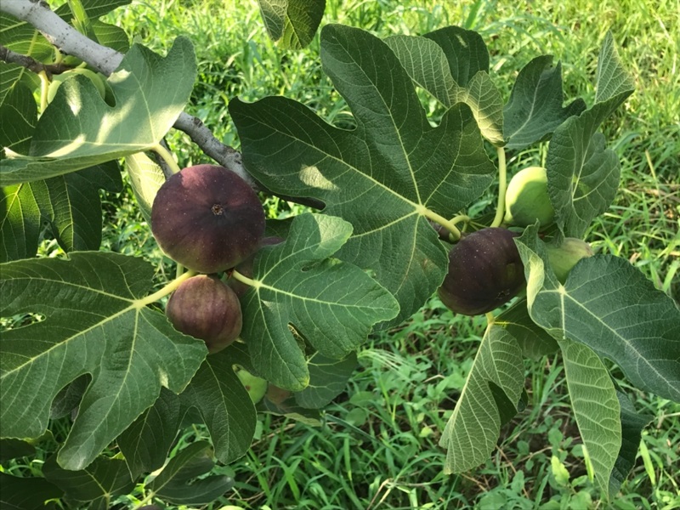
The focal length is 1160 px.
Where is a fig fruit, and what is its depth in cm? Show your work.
Pixel: (207, 218)
Opposite edges: (154, 201), (262, 235)
Apparent size = sqrt((262 - 154)^2 + (235 - 201)^2) = 113 px
Real size ≈ 5.1 cm
Distance = focal length * real size / apparent size = 1160 * 5.1 / 113 = 52.4 cm
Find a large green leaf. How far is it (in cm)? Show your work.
Pixel: (372, 162)
Opposite edges: (321, 32), (446, 267)
Apparent size = sqrt((446 - 321)^2 + (267 - 32)^2) = 266 px
Real size ≈ 12.9 cm
Distance = focal length * real size / apparent size = 1160 * 12.9 / 266 = 56.3 cm
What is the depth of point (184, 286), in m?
0.53
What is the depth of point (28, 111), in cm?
60.7
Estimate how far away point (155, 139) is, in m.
0.53
